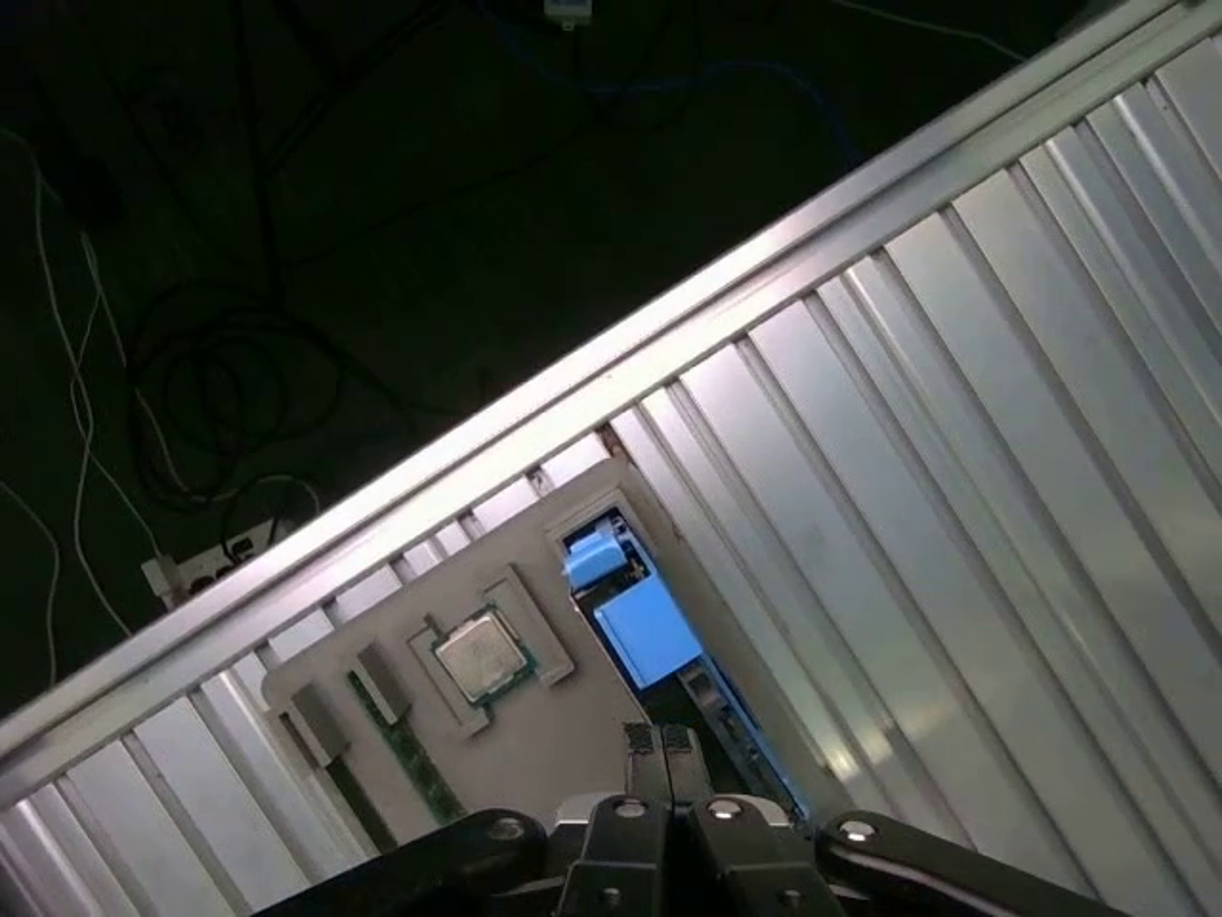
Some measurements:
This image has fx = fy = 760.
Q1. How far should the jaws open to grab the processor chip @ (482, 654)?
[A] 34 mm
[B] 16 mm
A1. A

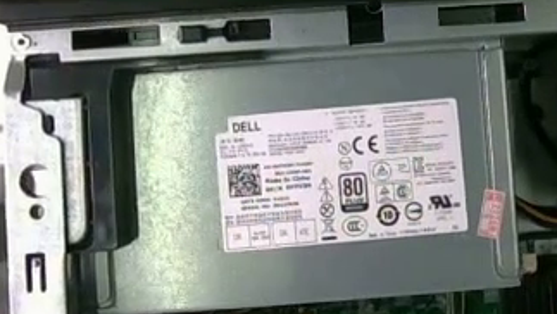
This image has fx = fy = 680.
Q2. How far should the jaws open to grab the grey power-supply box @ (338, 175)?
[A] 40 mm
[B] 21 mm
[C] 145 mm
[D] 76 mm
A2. D

